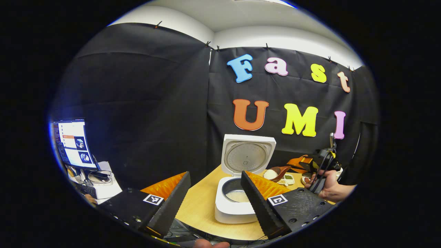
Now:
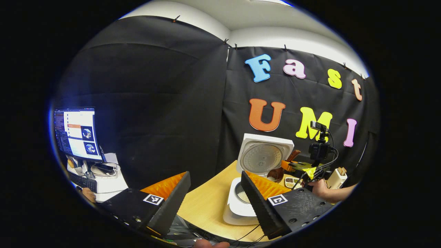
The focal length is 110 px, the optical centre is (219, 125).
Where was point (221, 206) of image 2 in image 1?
[212, 206]
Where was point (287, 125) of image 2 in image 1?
[272, 122]
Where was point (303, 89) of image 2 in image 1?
[286, 86]
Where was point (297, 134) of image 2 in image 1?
[283, 131]
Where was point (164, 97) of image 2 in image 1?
[149, 104]
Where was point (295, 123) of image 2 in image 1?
[280, 120]
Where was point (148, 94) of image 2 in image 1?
[134, 101]
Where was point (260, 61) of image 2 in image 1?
[242, 61]
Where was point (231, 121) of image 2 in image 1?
[216, 123]
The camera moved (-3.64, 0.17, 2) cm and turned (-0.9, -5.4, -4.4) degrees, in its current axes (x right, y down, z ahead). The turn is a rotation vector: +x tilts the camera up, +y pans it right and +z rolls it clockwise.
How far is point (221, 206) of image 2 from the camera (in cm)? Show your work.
Same point in image 1: (212, 206)
Lens distortion: too large to triangulate
Estimated depth ≈ 36.0 cm
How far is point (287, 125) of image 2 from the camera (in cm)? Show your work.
Same point in image 1: (272, 122)
Lens distortion: too large to triangulate
Estimated depth ≈ 78.8 cm
